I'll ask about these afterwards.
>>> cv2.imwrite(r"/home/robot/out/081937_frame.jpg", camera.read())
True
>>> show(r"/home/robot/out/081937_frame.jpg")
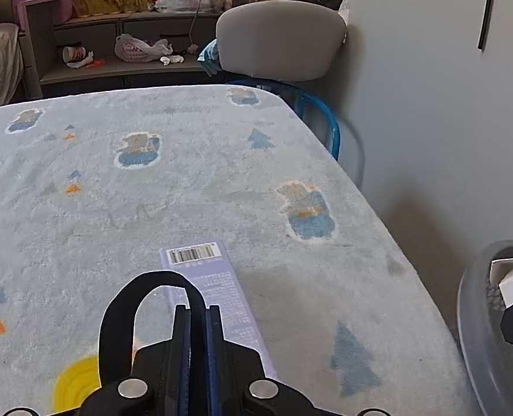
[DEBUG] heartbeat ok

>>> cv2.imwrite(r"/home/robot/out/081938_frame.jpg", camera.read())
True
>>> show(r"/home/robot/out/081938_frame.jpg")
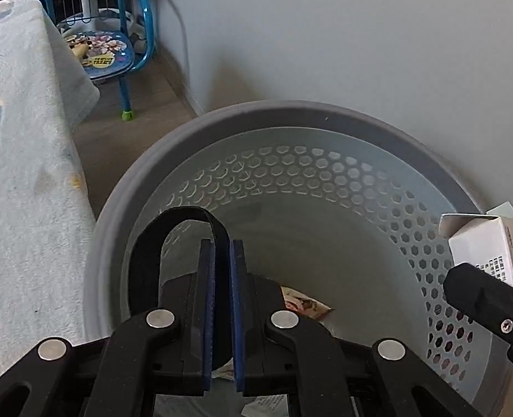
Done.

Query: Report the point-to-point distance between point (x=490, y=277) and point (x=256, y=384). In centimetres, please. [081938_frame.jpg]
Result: 10.0 centimeters
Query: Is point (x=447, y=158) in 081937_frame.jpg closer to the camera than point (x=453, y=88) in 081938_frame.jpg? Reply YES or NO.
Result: NO
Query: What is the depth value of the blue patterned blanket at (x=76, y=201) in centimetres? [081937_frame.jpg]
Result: 31.4 centimeters
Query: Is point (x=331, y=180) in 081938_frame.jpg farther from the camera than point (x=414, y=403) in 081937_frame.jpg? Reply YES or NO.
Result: YES
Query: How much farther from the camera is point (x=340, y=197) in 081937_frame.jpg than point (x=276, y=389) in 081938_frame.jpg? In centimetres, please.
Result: 29.4 centimeters
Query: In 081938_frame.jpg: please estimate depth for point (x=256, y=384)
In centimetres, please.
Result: 6.9 centimeters
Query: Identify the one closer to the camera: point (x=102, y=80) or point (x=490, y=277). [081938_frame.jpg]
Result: point (x=490, y=277)
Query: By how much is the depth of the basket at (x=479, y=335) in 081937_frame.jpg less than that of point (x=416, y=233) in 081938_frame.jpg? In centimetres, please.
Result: 6.1 centimeters
